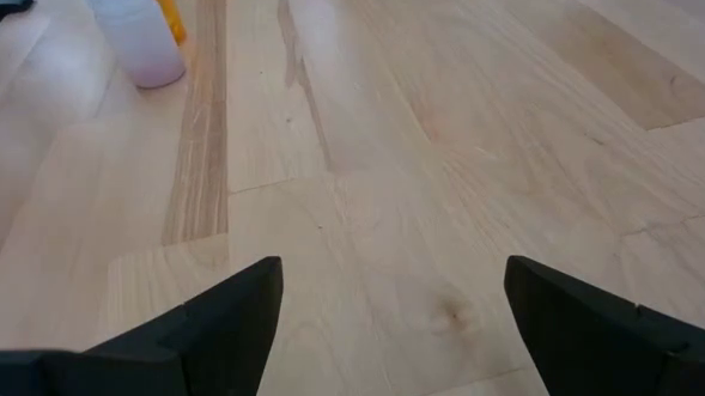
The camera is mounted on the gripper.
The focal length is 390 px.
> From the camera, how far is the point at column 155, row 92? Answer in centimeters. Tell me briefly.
The depth is 22.7 cm.
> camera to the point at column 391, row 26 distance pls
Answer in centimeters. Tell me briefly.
Approximately 25.4 cm.
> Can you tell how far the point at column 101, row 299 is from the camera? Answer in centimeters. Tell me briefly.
Roughly 13.9 cm from the viewpoint.
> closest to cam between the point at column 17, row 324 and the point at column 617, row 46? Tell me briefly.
The point at column 17, row 324 is closer to the camera.
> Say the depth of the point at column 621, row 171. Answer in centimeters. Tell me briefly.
Somewhere near 15.7 cm.
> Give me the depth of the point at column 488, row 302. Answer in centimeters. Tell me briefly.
The depth is 12.5 cm.
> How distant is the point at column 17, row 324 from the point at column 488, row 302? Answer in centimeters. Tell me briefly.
Approximately 16.4 cm.
